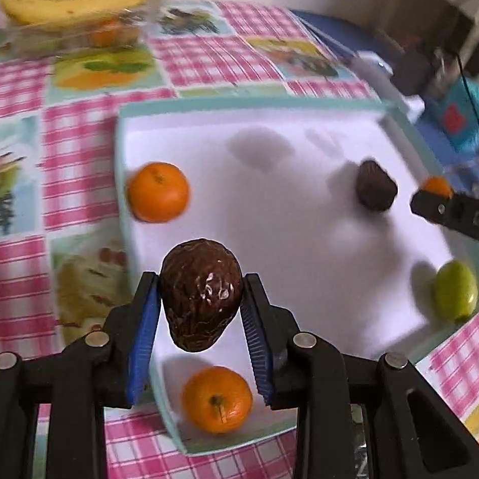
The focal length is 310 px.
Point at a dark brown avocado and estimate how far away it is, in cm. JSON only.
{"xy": [200, 300], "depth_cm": 10.1}
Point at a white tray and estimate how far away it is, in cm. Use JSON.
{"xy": [293, 147], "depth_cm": 25.9}
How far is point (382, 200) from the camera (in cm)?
21.1
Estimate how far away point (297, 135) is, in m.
0.27
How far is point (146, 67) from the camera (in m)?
0.30
